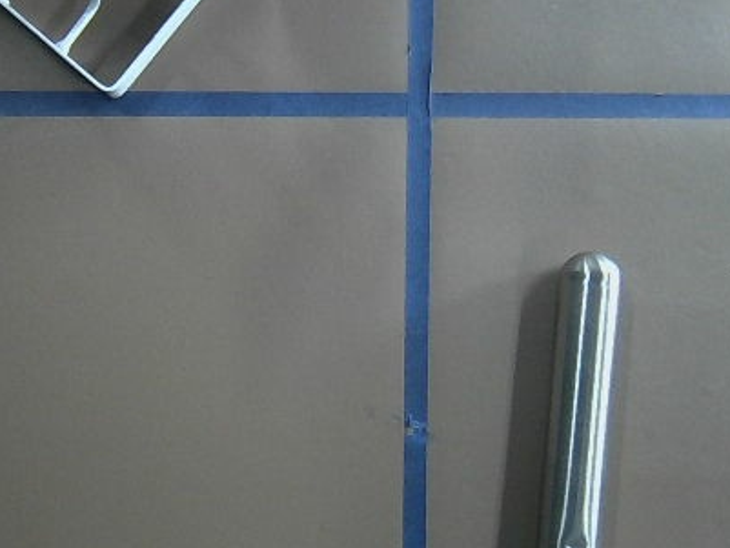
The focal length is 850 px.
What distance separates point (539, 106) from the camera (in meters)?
0.360

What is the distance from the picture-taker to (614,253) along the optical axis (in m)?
0.365

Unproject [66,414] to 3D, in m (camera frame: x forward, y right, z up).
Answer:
(0.336, -0.122, -0.057)

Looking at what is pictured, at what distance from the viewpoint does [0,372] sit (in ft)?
1.091

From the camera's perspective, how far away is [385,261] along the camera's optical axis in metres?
0.352

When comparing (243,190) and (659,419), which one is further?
(659,419)

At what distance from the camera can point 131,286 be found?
0.339 m

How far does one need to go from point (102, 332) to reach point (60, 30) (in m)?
0.120

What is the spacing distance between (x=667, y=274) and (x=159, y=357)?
0.214 m

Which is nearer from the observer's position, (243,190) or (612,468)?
(243,190)

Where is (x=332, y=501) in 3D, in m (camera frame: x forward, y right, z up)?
(0.351, -0.014, -0.096)

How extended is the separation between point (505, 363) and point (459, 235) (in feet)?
0.186

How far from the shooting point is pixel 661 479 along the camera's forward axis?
0.369 meters

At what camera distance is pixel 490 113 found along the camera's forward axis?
0.357 meters

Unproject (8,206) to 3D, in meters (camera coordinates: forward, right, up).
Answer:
(0.332, -0.143, 0.027)

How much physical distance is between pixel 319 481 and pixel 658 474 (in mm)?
145

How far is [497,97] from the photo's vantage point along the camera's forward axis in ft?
1.172

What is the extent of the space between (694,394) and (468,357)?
98 mm

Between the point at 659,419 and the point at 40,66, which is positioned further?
the point at 659,419

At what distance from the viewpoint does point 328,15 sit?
348mm

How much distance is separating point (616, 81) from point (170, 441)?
23.5 centimetres
